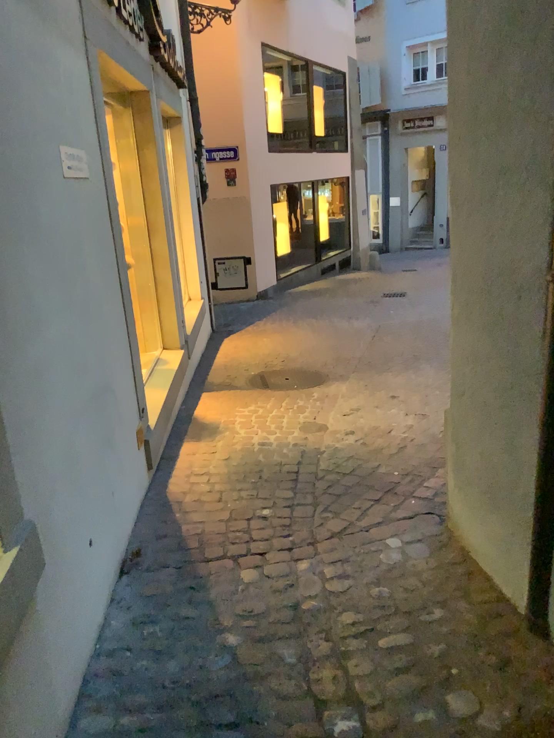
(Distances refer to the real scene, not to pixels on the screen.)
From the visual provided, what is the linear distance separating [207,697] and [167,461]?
1.89m

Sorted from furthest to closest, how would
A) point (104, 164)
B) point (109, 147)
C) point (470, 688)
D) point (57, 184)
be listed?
point (109, 147), point (104, 164), point (57, 184), point (470, 688)

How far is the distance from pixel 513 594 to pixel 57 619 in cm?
143

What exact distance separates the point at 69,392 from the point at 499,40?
1.67 metres

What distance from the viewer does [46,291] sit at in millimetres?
1809

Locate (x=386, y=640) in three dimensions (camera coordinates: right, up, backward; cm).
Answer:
(36, -89, -196)

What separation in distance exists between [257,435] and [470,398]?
1914 millimetres

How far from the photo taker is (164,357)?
4738mm

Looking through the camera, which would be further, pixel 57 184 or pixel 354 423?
pixel 354 423

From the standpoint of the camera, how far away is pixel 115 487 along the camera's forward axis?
2527 mm

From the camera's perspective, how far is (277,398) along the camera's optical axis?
468cm

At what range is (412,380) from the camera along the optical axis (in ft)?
15.6

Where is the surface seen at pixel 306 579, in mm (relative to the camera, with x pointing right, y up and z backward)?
(115, -836, -2340)

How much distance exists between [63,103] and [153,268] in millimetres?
2409

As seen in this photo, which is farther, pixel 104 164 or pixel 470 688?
pixel 104 164

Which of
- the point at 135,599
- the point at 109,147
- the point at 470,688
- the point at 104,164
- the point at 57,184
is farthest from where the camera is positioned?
the point at 109,147

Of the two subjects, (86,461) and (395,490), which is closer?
(86,461)

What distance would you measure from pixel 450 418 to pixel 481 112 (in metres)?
1.17

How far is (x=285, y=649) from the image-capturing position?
1.97 metres

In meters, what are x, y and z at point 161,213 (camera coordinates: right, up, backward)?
(-0.88, 1.14, -4.71)

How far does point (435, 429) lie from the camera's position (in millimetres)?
3639

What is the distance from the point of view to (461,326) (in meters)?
2.25

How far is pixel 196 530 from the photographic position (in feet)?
9.08
